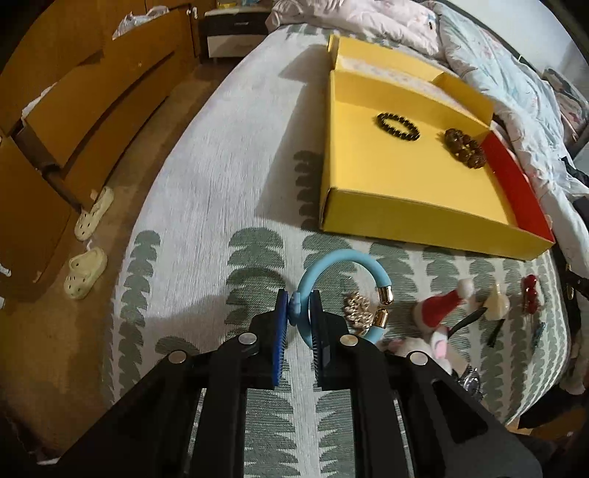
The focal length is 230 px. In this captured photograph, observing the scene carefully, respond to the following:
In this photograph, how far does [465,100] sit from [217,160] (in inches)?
20.96

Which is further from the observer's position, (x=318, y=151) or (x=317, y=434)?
(x=318, y=151)

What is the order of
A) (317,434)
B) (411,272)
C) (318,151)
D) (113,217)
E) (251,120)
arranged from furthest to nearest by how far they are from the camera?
1. (113,217)
2. (251,120)
3. (318,151)
4. (411,272)
5. (317,434)

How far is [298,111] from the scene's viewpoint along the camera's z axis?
0.884 feet

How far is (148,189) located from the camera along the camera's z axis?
713mm

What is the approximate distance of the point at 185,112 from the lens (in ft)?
2.97

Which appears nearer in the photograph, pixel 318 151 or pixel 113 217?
pixel 318 151

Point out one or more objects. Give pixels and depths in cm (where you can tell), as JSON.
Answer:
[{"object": "gold chain charm", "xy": [356, 311]}, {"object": "yellow box", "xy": [387, 210], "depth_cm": 16.0}, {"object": "black bead bracelet", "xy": [398, 126]}, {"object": "Santa-hat plush clip", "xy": [438, 305], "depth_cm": 14.7}, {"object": "watch", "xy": [471, 381]}, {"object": "light blue bracelet", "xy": [346, 257]}]

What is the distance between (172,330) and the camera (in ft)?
0.50

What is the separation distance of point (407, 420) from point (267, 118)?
311 mm

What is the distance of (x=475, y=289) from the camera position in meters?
0.19

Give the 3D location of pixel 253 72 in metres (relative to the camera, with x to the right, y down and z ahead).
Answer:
(-0.082, -0.320, 0.345)

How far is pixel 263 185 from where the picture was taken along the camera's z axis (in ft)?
0.70

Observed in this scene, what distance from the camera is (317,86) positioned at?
0.31m

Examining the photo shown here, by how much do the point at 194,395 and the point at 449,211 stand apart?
0.20 meters

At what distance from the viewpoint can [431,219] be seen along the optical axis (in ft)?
0.53

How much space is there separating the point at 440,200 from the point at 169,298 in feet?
0.96

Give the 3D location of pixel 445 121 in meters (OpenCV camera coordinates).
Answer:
(0.264, -0.208, 0.299)
